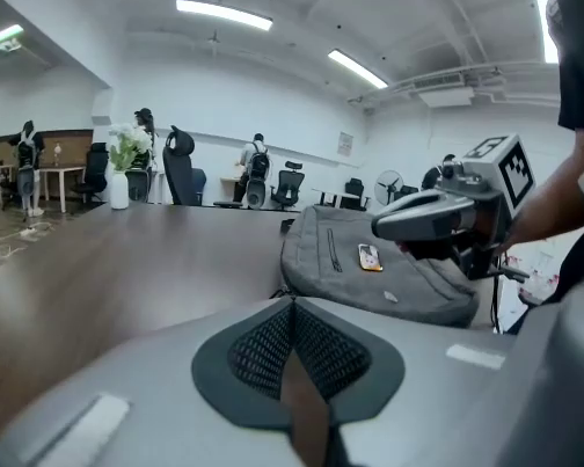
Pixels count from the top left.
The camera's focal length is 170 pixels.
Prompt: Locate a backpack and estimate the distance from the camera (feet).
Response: 370,264, 1 ft

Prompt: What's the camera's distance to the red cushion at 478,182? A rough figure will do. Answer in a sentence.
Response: I can't find the red cushion in this picture.

